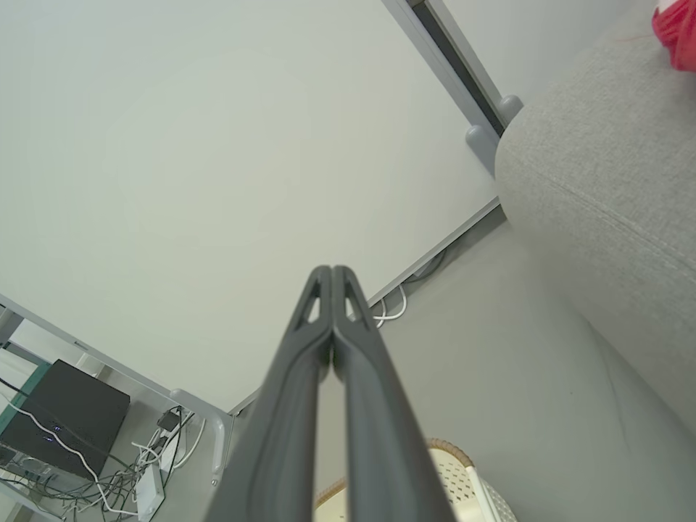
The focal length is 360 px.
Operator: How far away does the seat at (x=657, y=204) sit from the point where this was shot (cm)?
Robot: 22.1
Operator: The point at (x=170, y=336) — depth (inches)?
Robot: 33.1
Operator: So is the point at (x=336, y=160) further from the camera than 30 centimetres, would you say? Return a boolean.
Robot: True
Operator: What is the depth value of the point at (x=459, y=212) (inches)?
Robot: 30.7
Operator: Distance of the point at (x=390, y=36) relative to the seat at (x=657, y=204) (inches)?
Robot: 20.7
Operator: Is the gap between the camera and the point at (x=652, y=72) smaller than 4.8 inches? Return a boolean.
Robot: False
